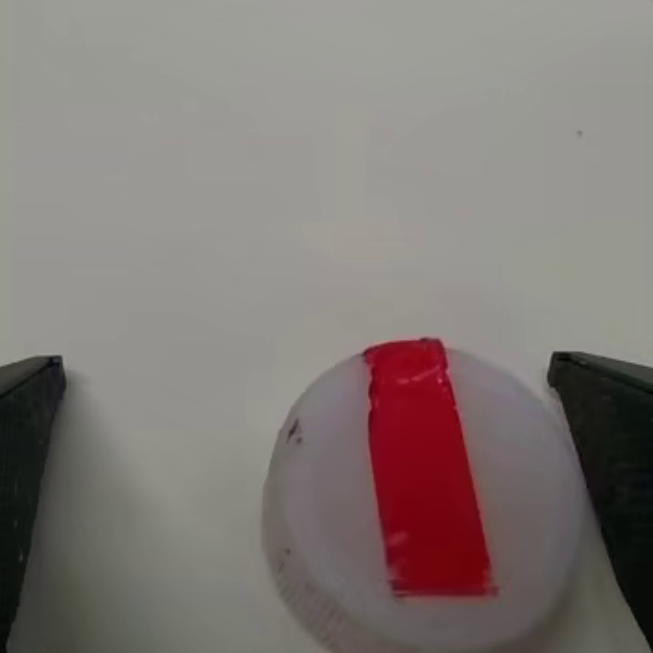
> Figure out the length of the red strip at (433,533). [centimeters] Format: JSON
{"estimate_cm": 2.9}
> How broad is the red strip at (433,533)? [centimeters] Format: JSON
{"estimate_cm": 1.1}
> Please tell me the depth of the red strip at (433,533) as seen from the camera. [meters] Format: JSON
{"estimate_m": 0.078}
